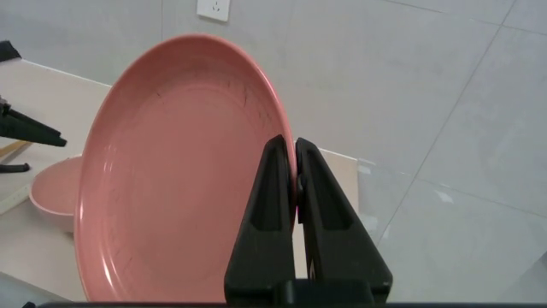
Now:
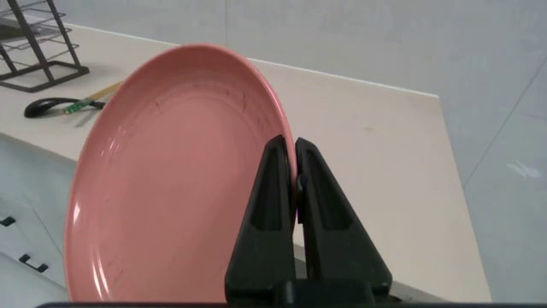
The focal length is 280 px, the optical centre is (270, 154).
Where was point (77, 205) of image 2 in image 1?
moved
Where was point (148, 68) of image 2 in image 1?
moved
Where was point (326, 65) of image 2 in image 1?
hidden
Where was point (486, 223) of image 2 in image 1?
[402, 268]
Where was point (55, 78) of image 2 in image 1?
out of view
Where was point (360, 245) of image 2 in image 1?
on the gripper
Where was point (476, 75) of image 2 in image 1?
[387, 142]
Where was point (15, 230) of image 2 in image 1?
out of view
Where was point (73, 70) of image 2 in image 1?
out of view
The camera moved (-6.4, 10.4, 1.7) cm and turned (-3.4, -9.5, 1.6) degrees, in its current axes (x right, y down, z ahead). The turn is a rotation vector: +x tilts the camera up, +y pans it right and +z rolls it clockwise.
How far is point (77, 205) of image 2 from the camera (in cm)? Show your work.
Match in image 1: it moved, so can't triangulate
Depth by eye ≈ 17.9 cm
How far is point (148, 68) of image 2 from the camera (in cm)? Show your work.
Match in image 1: it moved, so can't triangulate
Depth by eye ≈ 15.9 cm
